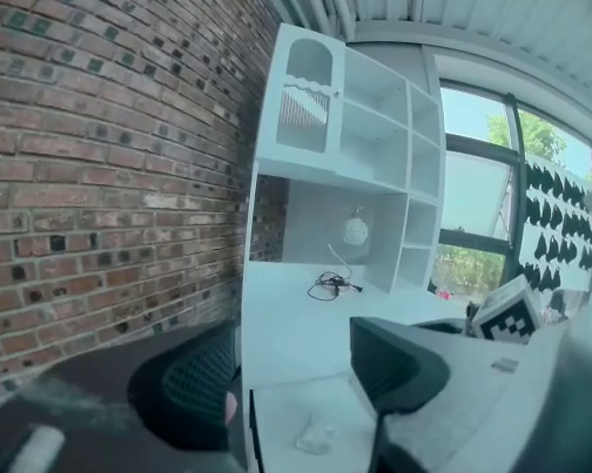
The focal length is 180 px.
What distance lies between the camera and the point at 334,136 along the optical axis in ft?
1.906

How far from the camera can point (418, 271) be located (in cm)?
91.2

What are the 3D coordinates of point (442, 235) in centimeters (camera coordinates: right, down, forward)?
(119.3, -0.3, 122.3)

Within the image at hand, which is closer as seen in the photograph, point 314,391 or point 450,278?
point 314,391

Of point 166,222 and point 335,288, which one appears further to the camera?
point 335,288

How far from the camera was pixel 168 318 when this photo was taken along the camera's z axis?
1.809 feet

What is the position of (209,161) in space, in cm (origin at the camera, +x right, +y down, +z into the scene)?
(-34.4, -30.1, 62.8)

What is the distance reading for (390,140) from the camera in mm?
806

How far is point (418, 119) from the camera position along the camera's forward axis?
34.71 inches

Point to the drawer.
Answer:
[280, 398]

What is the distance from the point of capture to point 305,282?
855 millimetres

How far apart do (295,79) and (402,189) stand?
63.4 cm

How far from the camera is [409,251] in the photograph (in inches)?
38.96

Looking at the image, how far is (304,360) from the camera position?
1.197ft

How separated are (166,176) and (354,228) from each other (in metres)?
0.753

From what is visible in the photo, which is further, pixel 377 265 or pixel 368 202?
pixel 368 202

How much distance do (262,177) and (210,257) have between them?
54.1 centimetres

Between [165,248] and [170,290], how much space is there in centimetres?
16.7
